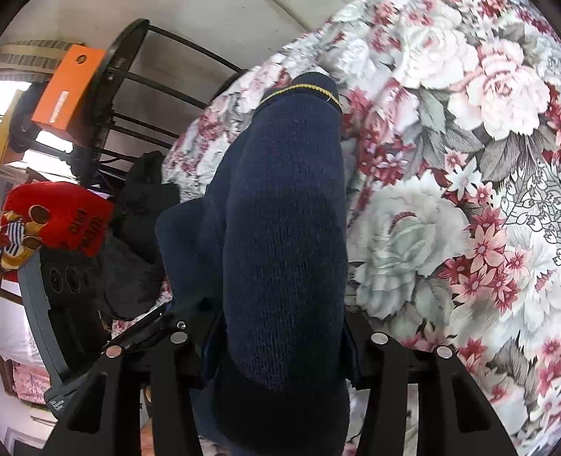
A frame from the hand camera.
In this image, is pixel <195, 124> over 9 in away from the camera?
=> Yes.
In this image, is pixel <385, 105> over 5 in away from the camera?
=> Yes.
In this image, is pixel <122, 274> over 20 in away from the camera?
=> No.
